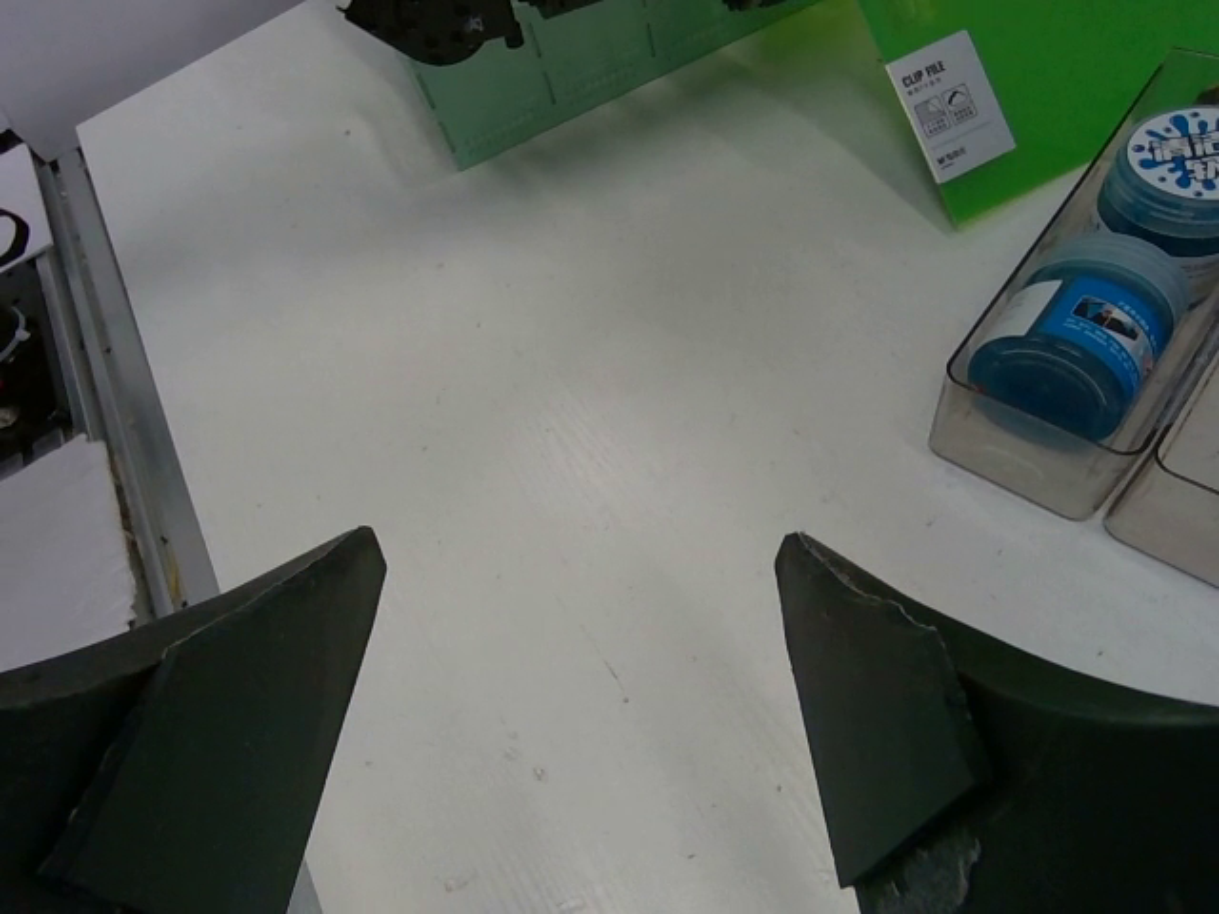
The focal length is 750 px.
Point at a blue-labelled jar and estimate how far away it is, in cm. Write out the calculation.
Location: (1077, 341)
Opposite edges: (1032, 413), (1136, 238)
Span in the image = sqrt((1136 - 1032)**2 + (413 - 238)**2) = 204 px
Actual span ~ 8.8 cm
Depth = focal length * actual span / span in the image = 750 * 8.8 / 204 = 32.4 cm
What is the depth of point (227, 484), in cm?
44.1
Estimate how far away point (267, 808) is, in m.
0.102
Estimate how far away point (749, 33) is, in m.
0.551
